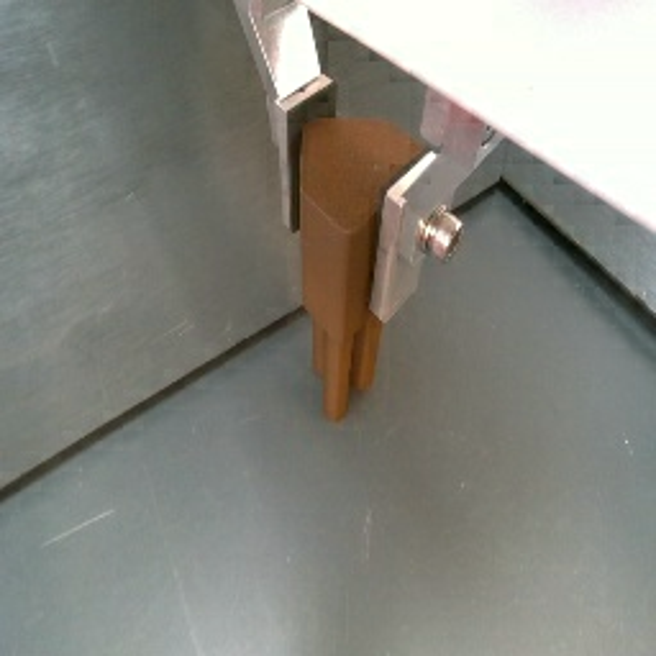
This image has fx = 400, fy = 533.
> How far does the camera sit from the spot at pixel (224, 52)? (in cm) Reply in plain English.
That's 19.3 cm.
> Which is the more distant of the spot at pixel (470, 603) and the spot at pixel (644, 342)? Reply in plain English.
The spot at pixel (644, 342) is further.
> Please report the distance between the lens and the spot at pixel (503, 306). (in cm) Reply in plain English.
22.7 cm, roughly.
